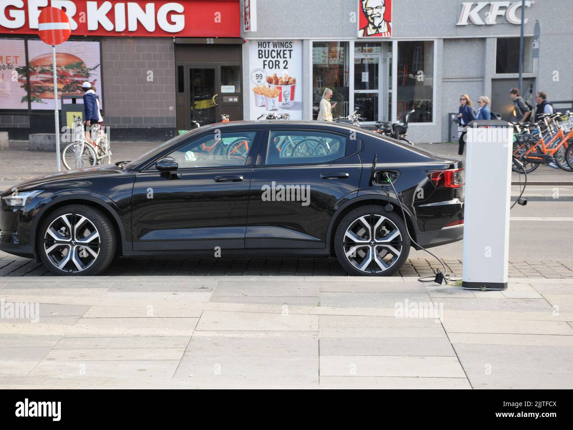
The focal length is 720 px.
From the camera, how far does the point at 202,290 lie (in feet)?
21.3

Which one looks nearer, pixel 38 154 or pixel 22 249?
pixel 22 249

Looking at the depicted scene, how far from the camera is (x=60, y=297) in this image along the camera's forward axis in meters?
6.26

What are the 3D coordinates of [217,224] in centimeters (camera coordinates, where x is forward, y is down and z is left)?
(718, 10, 69)

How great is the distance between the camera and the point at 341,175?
7172 mm

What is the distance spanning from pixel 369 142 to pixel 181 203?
1994 mm

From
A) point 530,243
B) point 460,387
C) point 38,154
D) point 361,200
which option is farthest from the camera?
point 38,154

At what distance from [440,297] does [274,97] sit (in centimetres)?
1782

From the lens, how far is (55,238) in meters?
7.19

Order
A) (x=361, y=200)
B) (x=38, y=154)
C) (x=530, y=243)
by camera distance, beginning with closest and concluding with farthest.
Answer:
1. (x=361, y=200)
2. (x=530, y=243)
3. (x=38, y=154)

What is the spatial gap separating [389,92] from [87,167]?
1708cm

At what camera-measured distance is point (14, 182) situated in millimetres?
14596

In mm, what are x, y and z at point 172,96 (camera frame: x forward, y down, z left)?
(22856, -3740, 3583)

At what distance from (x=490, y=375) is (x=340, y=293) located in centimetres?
209

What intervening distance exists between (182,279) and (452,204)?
2801 mm

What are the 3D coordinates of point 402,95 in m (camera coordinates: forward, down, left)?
(23.47, -3.87, -3.77)

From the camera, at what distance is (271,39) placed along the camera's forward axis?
75.4 ft

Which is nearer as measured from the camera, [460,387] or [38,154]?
[460,387]

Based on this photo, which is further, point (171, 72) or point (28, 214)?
point (171, 72)

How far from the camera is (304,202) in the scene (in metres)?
7.13

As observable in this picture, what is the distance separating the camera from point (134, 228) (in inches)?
281

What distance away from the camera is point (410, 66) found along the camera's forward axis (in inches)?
920

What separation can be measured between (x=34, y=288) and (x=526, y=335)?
166 inches
